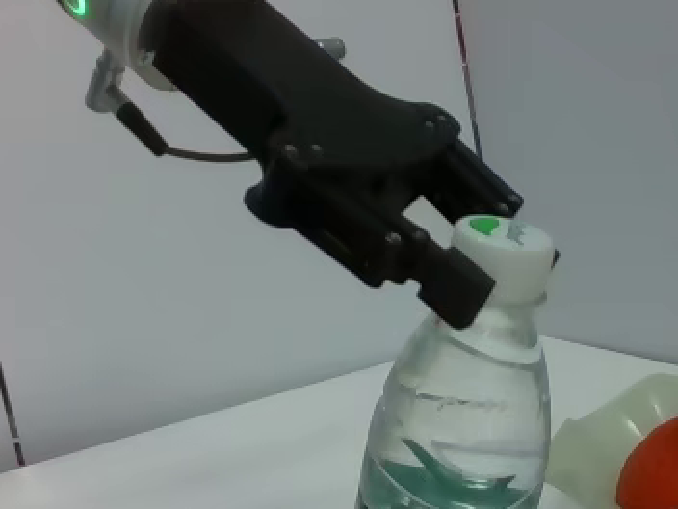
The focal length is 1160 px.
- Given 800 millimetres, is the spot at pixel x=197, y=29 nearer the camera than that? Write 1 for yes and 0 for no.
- 1
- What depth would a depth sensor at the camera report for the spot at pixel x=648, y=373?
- roughly 778 millimetres
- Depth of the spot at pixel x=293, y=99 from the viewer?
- roughly 382 millimetres
